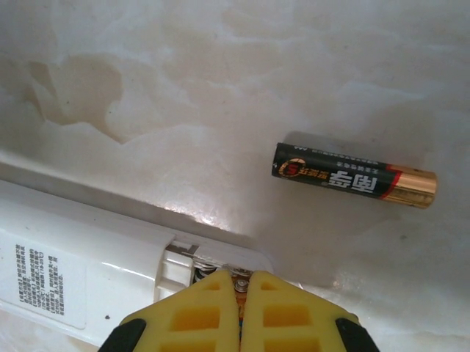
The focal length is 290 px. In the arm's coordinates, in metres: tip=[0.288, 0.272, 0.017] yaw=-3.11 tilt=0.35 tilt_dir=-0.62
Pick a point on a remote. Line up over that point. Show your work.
Remote: pixel (73, 268)
Where the gripper would land: (245, 270)
Gap right in the picture ≈ -0.056 m
Gap up in the picture ≈ 0.003 m
Picture right, in the arm's axes = (cos(yaw), sin(yaw)) = (cos(-3.11), sin(-3.11)) = (-1.000, -0.032)
Picture up, in the arm's axes = (-sin(yaw), cos(yaw)) = (0.032, -1.000)
Move = gap right × picture right + gap up × picture up = -0.056 × (-1.000, -0.032) + 0.003 × (0.032, -1.000) = (0.056, -0.001) m
Target = tip + move = (0.288, 0.272) + (0.056, -0.001) = (0.344, 0.271) m
Distance to move = √(0.056² + (-0.001)²) = 0.056 m
Lined up already (within 0.02 m)? 0.056 ≥ 0.02, so no
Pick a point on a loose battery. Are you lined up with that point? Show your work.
Loose battery: pixel (356, 174)
Where the gripper would land: (245, 270)
Gap right in the picture ≈ 0.033 m
Gap up in the picture ≈ 0.039 m
Picture right, in the arm's axes = (cos(yaw), sin(yaw)) = (cos(-3.11), sin(-3.11)) = (-1.000, -0.032)
Picture up, in the arm's axes = (-sin(yaw), cos(yaw)) = (0.032, -1.000)
Move = gap right × picture right + gap up × picture up = 0.033 × (-1.000, -0.032) + 0.039 × (0.032, -1.000) = (-0.032, -0.040) m
Target = tip + move = (0.288, 0.272) + (-0.032, -0.040) = (0.256, 0.232) m
Distance to move = √((-0.032)² + (-0.040)²) = 0.051 m
Lined up (within 0.02 m)? 0.051 ≥ 0.02, so no
